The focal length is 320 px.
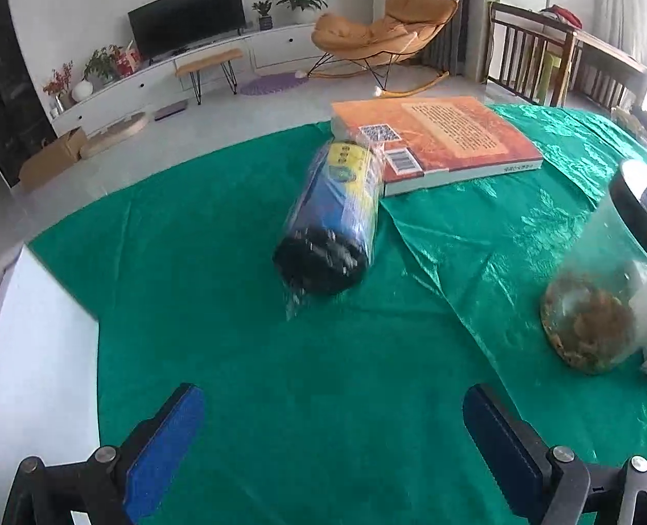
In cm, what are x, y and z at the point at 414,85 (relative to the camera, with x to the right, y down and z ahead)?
(59.1, -119.4, 182.3)

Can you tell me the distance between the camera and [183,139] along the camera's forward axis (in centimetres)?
162.6

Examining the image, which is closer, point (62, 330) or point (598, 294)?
point (598, 294)

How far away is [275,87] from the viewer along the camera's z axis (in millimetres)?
1956

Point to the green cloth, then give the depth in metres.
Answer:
(276, 380), 0.174 metres

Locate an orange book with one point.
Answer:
[436, 141]

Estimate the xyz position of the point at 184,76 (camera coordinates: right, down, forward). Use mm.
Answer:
(-1055, -1447, 1966)

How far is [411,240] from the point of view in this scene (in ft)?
0.768

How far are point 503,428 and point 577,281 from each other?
13.0 cm

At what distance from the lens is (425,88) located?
1783mm

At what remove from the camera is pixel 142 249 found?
10.21 inches

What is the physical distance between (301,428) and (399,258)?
0.438 ft

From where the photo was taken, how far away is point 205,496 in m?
0.129

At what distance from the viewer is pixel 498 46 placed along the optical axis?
161.9 centimetres

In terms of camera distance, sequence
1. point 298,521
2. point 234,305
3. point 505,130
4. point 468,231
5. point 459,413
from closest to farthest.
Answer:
point 298,521 → point 459,413 → point 234,305 → point 468,231 → point 505,130

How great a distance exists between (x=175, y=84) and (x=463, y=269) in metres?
2.576

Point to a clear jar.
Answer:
(622, 272)

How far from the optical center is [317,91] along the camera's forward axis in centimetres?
183.2

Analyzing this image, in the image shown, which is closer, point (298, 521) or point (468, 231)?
point (298, 521)

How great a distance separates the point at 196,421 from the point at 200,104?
2.401 m

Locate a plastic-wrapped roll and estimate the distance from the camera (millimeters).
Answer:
(330,223), 169 millimeters
